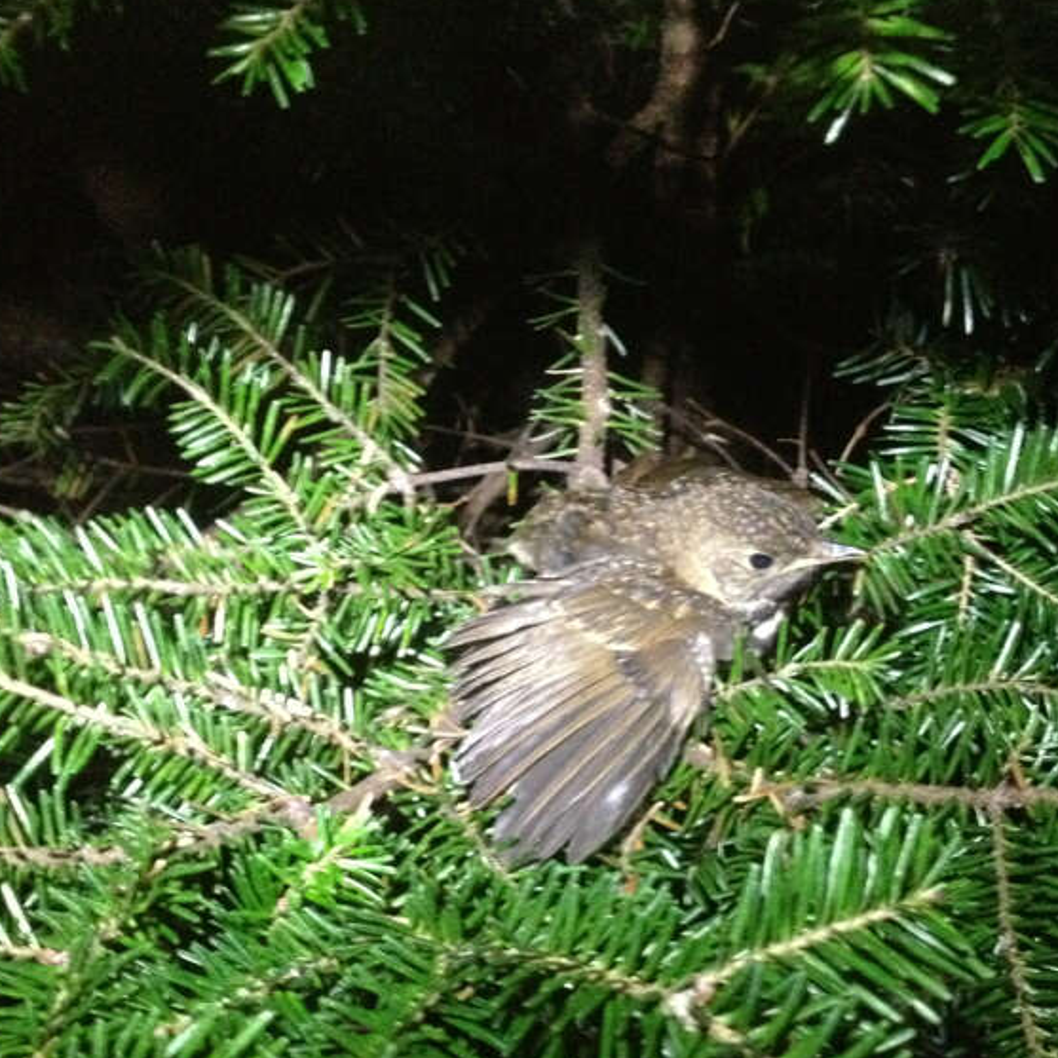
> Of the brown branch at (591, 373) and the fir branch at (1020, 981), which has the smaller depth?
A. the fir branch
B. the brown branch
A.
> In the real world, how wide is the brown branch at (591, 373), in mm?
8 millimetres
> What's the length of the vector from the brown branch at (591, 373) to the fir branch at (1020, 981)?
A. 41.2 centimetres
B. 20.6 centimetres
B.
